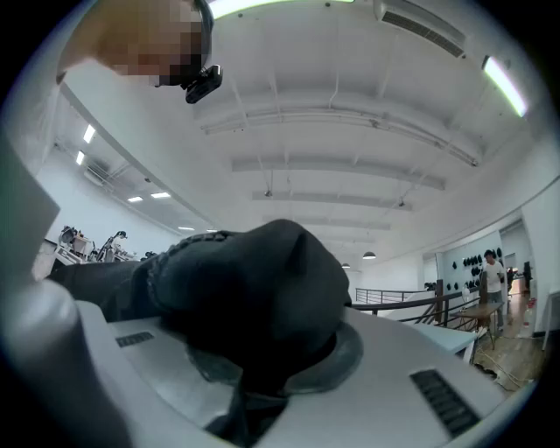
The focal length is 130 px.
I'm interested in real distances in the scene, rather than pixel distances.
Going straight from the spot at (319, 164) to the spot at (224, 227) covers 2739mm.
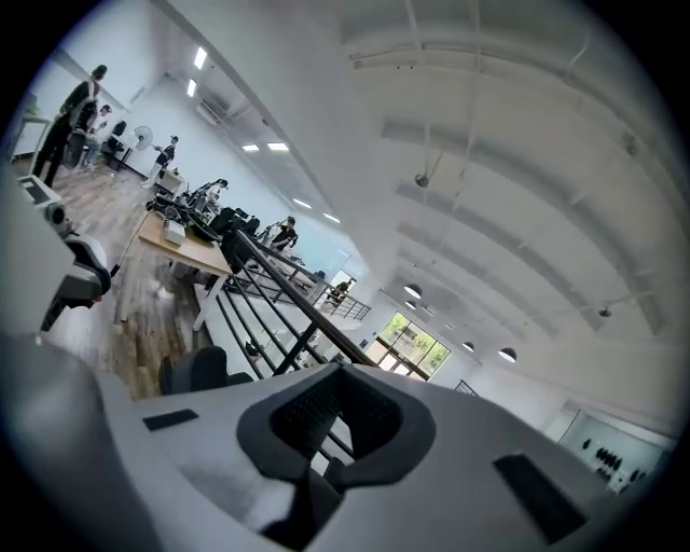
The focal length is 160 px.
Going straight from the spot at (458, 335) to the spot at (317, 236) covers 7436mm.
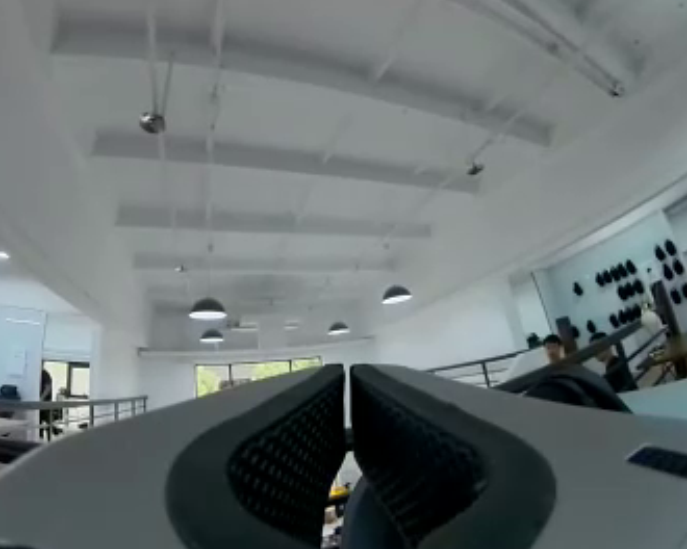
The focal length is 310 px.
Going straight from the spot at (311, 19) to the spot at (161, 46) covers 1213mm.
